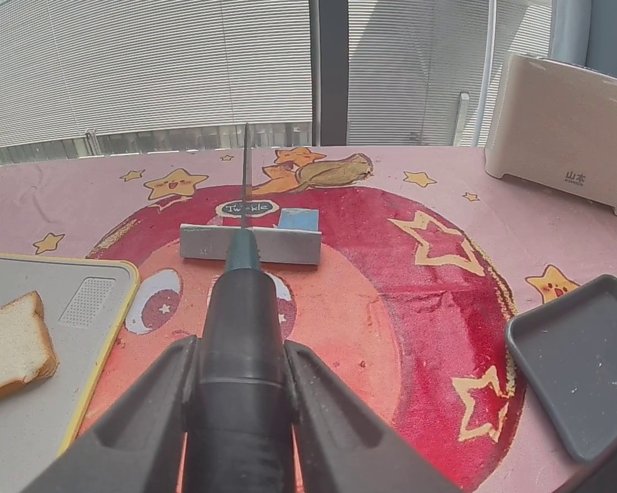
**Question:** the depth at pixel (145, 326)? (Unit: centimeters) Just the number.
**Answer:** 18.5

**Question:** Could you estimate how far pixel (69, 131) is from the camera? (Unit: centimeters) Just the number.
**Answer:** 78.3

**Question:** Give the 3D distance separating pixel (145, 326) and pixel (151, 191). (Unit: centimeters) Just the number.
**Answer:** 20.5

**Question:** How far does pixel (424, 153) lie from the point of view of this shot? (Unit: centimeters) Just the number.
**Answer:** 42.4

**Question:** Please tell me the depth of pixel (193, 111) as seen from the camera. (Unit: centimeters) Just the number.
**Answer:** 78.9

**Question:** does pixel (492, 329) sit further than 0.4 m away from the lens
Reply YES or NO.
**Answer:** NO

